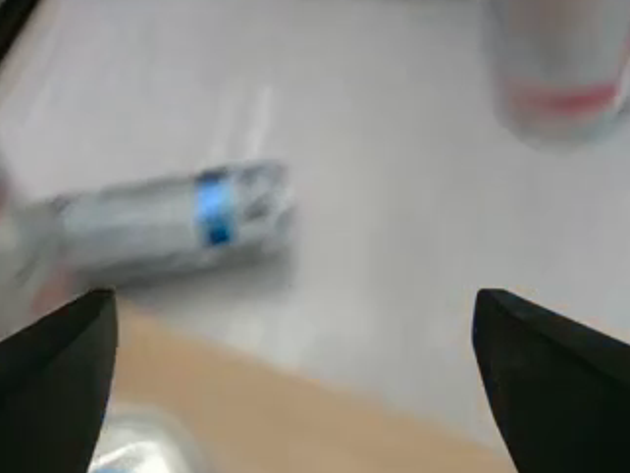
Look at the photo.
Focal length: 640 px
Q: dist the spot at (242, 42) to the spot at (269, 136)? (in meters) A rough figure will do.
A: 0.11 m
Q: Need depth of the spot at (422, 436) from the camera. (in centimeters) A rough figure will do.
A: 29 cm
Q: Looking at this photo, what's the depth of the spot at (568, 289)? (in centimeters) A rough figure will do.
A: 39 cm
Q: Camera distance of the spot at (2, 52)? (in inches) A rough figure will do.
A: 20 in
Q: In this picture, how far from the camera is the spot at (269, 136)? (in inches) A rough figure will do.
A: 18 in
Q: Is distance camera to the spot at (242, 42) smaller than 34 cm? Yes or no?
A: no
